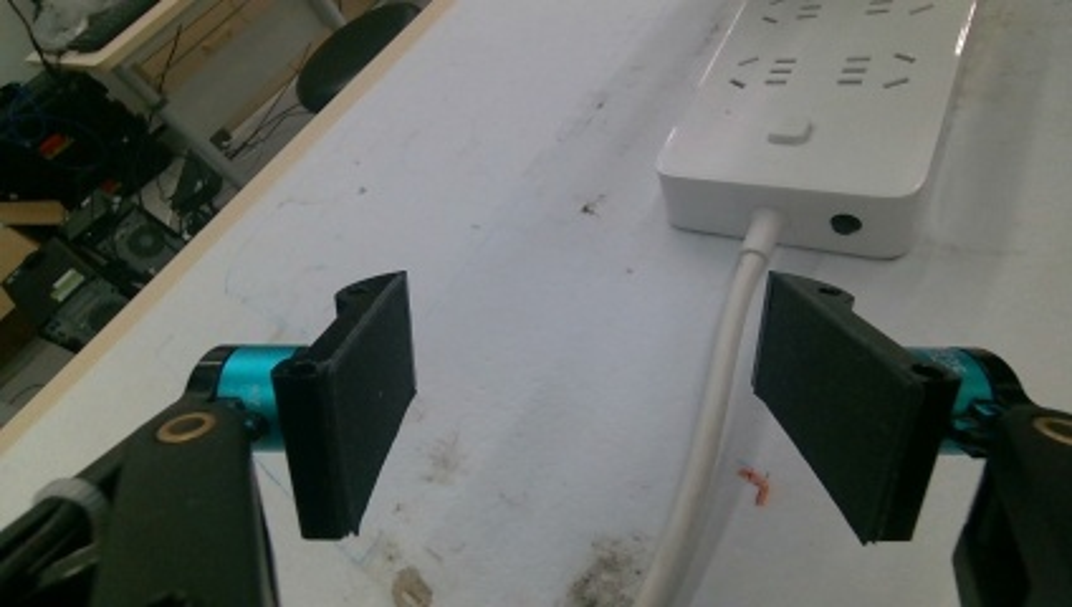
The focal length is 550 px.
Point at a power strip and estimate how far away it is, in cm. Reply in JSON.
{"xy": [805, 137], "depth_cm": 18.4}
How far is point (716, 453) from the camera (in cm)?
16.2
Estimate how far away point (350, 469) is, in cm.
7.8
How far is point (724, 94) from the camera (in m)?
0.212
